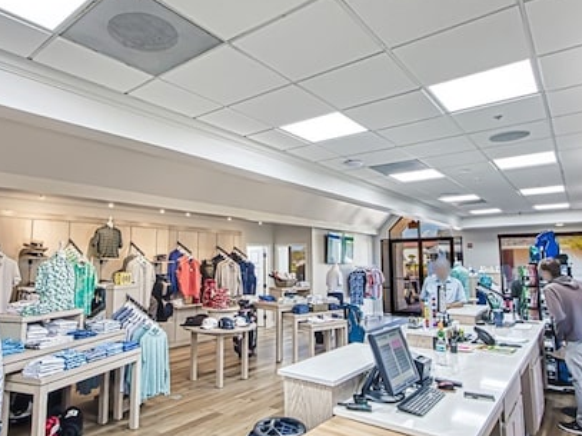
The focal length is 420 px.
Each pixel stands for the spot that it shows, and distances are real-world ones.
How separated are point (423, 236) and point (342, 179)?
733 cm

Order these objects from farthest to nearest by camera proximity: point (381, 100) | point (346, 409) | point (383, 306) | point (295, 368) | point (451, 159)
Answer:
point (383, 306) → point (451, 159) → point (381, 100) → point (295, 368) → point (346, 409)

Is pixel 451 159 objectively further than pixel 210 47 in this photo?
Yes

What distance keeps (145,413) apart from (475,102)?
14.9 ft

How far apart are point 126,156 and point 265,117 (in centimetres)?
202

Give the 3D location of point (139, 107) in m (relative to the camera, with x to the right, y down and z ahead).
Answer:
(-1.32, -0.96, 3.47)

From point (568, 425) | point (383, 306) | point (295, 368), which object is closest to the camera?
point (295, 368)

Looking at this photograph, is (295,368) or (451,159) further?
(451,159)

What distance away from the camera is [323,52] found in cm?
272

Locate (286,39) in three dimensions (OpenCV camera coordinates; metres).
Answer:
(-0.03, -1.11, 2.54)

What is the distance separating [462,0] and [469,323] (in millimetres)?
3437

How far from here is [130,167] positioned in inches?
204

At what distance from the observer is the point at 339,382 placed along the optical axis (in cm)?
231

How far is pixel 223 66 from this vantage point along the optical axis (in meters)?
2.87

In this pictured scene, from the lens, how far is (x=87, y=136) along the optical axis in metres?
3.34

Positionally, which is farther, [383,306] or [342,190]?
[383,306]

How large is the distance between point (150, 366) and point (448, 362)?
304cm

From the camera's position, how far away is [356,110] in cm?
384

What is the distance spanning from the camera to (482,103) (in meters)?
3.72

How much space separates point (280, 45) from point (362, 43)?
1.70 feet

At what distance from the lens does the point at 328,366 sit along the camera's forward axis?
2.56 metres

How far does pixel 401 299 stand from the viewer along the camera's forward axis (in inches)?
527

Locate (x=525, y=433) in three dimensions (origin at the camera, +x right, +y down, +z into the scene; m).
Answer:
(1.99, 1.83, 3.88)
